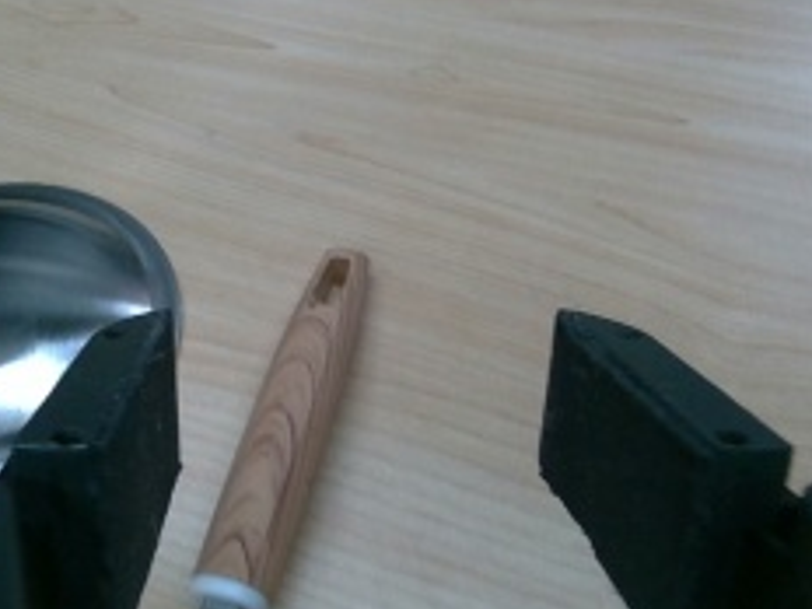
Q1. Give me the depth of the handle at pixel column 281, row 446. A rough figure will do. Say it as you would aloud.
A1. Twenty centimetres.

Q2. The handle at pixel column 281, row 446 less wide than 3 centimetres? Yes or no?
A2. Yes.

